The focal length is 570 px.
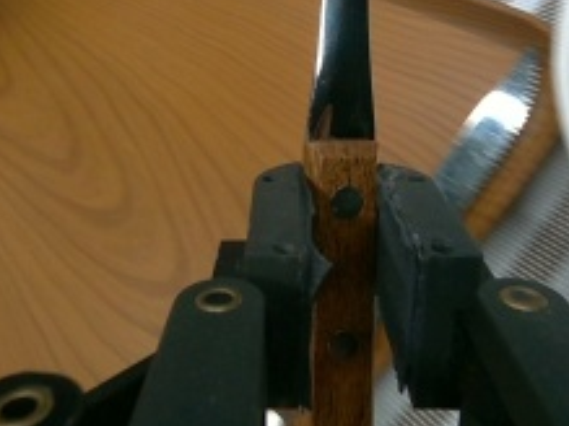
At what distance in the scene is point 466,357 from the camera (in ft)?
0.246

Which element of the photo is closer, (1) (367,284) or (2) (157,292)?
(1) (367,284)

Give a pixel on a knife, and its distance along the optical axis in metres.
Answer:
(489, 131), 0.179 metres

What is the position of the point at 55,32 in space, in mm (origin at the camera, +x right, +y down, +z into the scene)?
(-131, -104, 318)

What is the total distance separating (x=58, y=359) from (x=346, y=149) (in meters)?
0.180

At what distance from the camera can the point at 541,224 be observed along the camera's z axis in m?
0.167

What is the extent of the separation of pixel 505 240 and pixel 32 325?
188 millimetres

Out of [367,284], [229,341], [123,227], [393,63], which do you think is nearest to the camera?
[229,341]

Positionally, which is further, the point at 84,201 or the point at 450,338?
the point at 84,201

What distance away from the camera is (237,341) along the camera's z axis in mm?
65

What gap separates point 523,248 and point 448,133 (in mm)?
45

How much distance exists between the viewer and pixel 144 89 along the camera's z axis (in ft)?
0.868

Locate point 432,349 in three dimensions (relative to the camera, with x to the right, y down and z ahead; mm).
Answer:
(20, 18, 77)

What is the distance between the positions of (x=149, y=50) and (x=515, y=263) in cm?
19.7

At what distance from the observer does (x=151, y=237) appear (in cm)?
22.7

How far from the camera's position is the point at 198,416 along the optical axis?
0.054m

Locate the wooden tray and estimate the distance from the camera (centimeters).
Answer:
(68,110), 28.3 centimeters

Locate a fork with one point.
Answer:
[341,61]

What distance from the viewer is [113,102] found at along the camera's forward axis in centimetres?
27.0

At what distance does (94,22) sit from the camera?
305 millimetres
